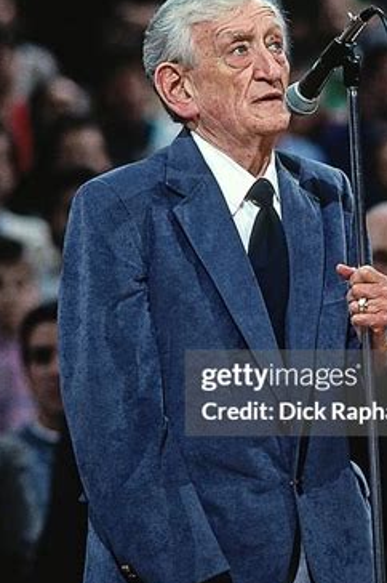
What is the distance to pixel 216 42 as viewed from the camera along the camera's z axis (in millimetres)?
5155

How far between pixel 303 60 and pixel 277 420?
26.7ft

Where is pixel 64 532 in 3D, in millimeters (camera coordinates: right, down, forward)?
(-225, 420, 7203)

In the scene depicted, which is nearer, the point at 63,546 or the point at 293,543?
the point at 293,543

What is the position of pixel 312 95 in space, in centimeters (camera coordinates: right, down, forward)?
(14, -24, 500)

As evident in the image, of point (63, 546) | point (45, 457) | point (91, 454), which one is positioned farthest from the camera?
point (45, 457)

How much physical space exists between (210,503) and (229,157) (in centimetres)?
51

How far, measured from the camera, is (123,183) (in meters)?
5.11

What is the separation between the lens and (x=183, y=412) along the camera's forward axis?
196 inches

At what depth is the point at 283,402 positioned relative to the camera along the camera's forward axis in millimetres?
5058

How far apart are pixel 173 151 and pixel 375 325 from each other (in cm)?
49

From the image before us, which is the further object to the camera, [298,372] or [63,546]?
[63,546]

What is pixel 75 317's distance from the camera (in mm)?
4939

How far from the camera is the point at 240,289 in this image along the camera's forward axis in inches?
197

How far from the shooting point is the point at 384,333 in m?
5.07

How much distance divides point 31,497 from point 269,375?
309cm

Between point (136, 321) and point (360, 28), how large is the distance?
18.0 inches

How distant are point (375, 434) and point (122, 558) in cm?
33

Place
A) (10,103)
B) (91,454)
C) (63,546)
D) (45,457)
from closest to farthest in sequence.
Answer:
(91,454)
(63,546)
(45,457)
(10,103)

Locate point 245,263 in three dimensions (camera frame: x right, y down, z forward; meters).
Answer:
(0.06, -0.03, 5.04)

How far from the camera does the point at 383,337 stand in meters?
5.07

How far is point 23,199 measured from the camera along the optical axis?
37.3 ft
